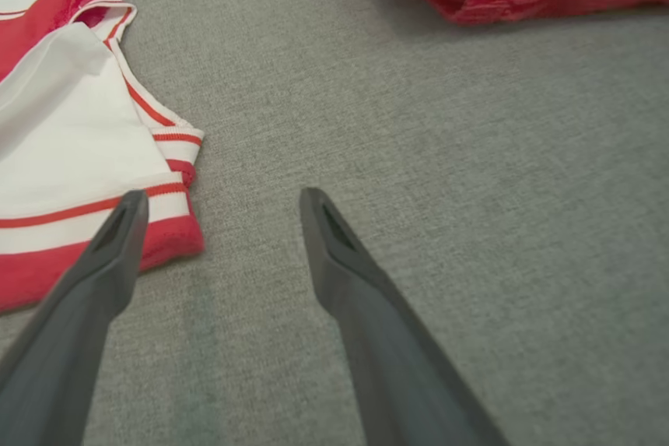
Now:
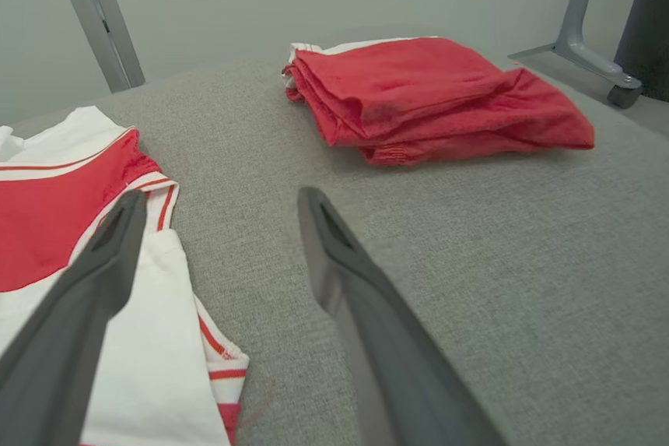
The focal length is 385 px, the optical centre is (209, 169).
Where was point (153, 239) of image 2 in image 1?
[141, 135]
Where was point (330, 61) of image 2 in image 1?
out of view
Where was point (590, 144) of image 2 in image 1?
out of view
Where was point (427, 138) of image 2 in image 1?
out of view
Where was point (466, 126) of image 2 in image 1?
out of view
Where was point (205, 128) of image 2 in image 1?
out of view
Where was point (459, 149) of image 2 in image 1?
out of view
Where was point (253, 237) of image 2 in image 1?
[286, 129]
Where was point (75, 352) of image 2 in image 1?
on the gripper
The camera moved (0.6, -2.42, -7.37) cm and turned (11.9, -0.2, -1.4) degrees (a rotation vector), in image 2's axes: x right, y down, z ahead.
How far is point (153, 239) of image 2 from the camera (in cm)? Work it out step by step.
In image 1: (141, 135)
Lens distortion: small
With the camera's turn undone = (141, 135) rotated by (-11.9, 0.2, 1.4) degrees = (142, 214)
Shift in y = 214 − 239 = -25 px
Pixels from centre = 214 − 169 = 45 px
Depth = (focal length × move down − pixels from centre × move ahead) / shift = (385 × (-2.42) − 45 × (-7.37)) / (-25) = (-931.7 − (-331.65)) / (-25) = -600.05 / (-25) = 24.0 cm
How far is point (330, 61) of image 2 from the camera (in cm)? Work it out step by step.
In image 1: out of view, so can't triangulate
Depth ≈ 31.3 cm
